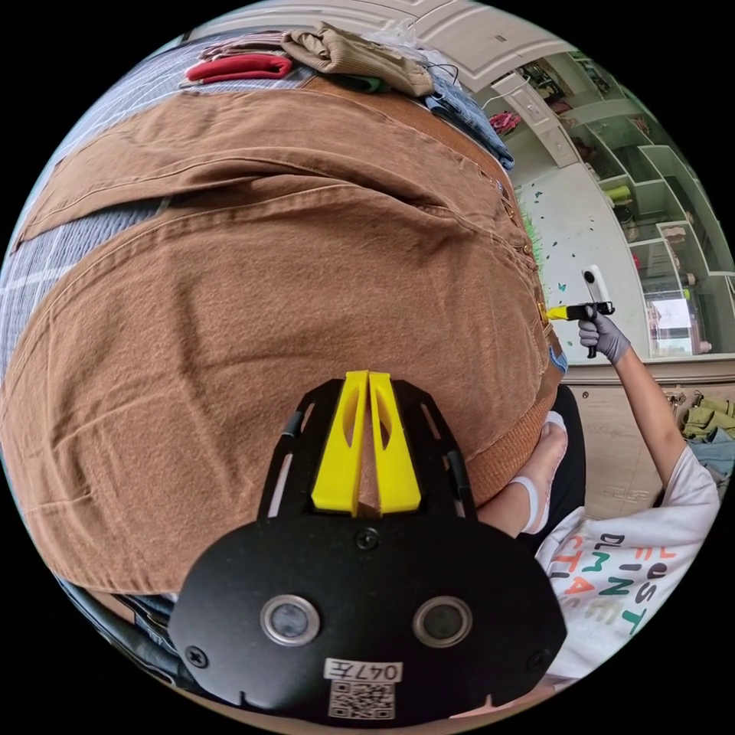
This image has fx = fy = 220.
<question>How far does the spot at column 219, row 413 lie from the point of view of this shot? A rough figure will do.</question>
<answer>I'd estimate 0.23 meters.</answer>
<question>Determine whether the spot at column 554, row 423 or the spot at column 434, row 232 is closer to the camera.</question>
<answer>Should be the spot at column 434, row 232.</answer>
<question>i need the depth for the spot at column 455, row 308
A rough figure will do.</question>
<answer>0.43 meters from the camera.</answer>
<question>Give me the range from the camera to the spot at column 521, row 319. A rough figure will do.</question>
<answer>About 0.55 meters.</answer>
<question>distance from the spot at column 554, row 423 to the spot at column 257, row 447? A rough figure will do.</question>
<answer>0.96 meters or so.</answer>
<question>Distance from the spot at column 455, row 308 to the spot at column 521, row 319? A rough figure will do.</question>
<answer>~0.30 meters</answer>
